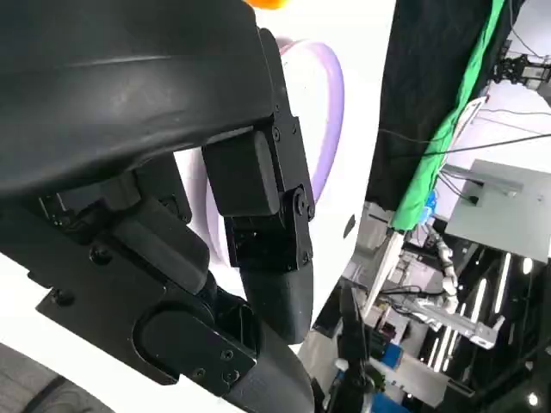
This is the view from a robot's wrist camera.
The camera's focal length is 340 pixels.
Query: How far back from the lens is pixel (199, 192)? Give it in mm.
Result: Roughly 230 millimetres.
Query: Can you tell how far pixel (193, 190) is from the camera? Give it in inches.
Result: I'd say 8.8 inches.
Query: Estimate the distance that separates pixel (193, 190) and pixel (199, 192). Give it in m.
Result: Best guess: 0.007 metres.
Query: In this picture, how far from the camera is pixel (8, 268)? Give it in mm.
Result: Its depth is about 154 millimetres.
